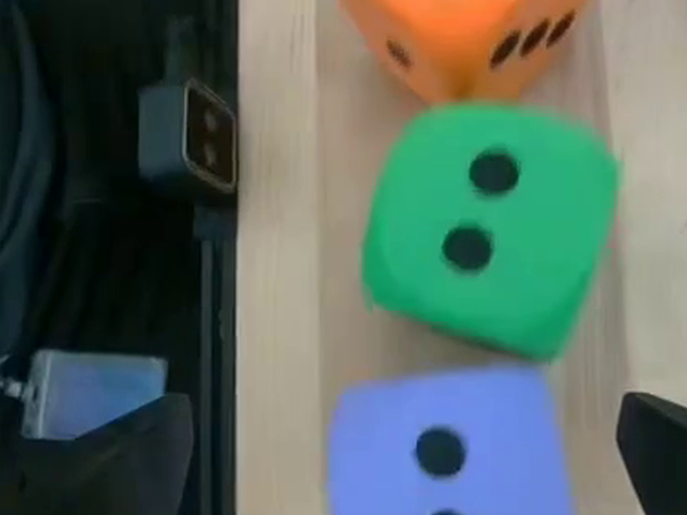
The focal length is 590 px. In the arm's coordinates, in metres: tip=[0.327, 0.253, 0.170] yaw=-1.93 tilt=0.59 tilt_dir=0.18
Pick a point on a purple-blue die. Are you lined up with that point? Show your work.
Purple-blue die: at (450, 488)
Where the gripper would land: (465, 410)
Offset right in the picture ≈ -0.006 m
Offset up in the picture ≈ -0.025 m
Picture right, in the arm's axes = (cos(yaw), sin(yaw)) = (cos(-1.93), sin(-1.93)) = (-0.352, -0.936)
Picture up, in the arm's axes = (-sin(yaw), cos(yaw)) = (0.936, -0.352)
Move = offset right × picture right + offset up × picture up = -0.006 × (-0.352, -0.936) + (-0.025) × (0.936, -0.352) = (-0.021, 0.014) m
New position = tip + move = (0.327, 0.253) + (-0.021, 0.014) = (0.306, 0.267) m
Distance to move = √((-0.021)² + 0.014²) = 0.025 m
Lined up (within 0.02 m)? 0.025 ≥ 0.02, so no
